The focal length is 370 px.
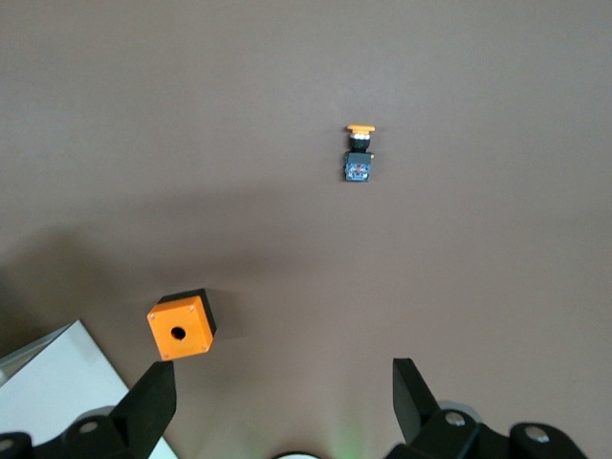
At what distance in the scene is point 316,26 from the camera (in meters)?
0.497

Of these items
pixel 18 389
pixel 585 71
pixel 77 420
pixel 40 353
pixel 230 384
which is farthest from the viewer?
pixel 230 384

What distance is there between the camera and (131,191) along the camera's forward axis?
0.546 m

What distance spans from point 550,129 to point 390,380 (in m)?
0.473

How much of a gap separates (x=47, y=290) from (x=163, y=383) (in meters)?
0.563

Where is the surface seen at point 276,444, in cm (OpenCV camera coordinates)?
(-5.7, 38.8, 66.8)

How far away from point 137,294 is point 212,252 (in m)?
0.142

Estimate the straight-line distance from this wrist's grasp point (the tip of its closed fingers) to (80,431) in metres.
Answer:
0.081

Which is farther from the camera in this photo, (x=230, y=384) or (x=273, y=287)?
(x=230, y=384)

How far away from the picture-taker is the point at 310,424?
659mm

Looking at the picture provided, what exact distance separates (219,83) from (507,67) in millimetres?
406

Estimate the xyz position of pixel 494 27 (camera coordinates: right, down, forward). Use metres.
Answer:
(0.257, -0.281, 0.504)

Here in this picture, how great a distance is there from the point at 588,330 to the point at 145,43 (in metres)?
0.830

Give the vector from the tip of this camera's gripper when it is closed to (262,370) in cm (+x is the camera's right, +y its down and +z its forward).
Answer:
(-6.7, 17.8, 46.4)

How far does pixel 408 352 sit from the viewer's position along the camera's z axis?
628mm

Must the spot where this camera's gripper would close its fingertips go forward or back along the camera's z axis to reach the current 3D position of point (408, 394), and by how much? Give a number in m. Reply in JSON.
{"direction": "back", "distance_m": 0.040}

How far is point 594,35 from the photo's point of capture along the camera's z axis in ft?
1.679

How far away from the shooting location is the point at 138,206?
1.808ft

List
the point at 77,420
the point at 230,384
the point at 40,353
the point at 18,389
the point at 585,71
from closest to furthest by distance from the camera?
1. the point at 77,420
2. the point at 18,389
3. the point at 40,353
4. the point at 585,71
5. the point at 230,384

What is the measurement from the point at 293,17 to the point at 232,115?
0.153 m

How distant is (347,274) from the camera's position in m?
0.589

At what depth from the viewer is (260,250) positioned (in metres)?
0.574

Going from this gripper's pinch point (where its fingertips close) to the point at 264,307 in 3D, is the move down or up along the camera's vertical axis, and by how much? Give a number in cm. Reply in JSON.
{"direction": "down", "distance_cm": 6.4}

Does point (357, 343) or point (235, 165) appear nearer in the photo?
point (235, 165)

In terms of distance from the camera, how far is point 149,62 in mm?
503

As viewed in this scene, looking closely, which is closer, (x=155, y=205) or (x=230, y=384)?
(x=155, y=205)

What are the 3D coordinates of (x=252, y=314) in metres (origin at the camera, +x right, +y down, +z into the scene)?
(-0.090, 0.135, 0.601)
